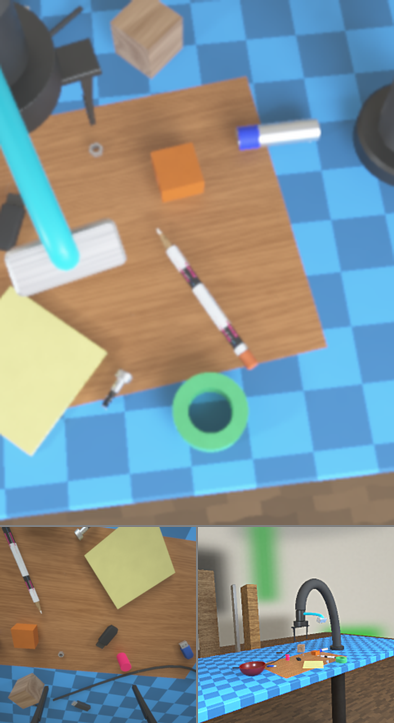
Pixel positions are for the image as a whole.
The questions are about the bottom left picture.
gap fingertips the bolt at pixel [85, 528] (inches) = 7
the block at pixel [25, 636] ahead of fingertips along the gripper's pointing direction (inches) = 3
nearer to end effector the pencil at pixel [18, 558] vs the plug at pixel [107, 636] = plug
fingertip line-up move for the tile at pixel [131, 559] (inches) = right 2, up 5
